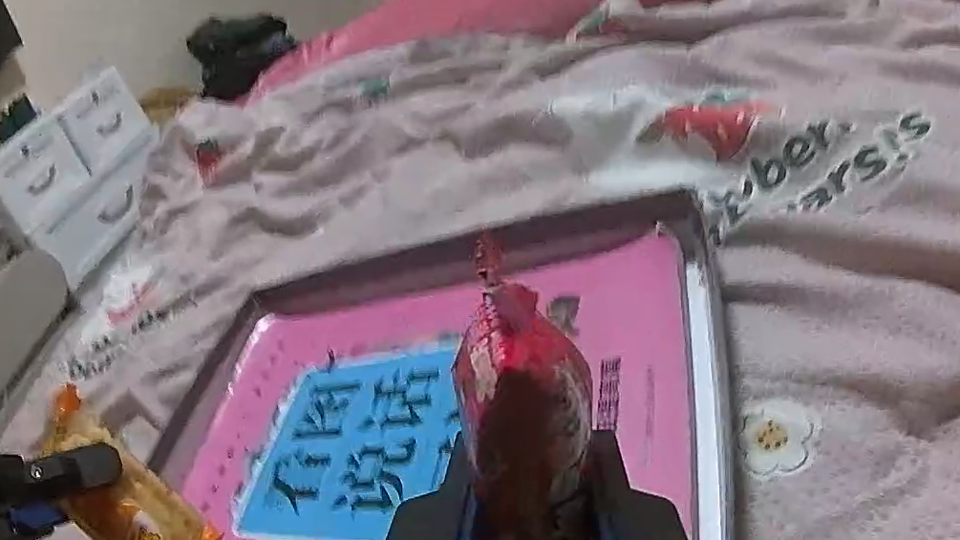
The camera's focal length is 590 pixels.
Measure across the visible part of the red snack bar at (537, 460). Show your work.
Physical size ≈ 1.8 cm
Opposite edges: (474, 470), (584, 454)
Size in the image = √((584 - 474)² + (470 - 454)²) = 111 px
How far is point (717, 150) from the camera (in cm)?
31.6
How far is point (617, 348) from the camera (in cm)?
25.7
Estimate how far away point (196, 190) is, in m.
0.672
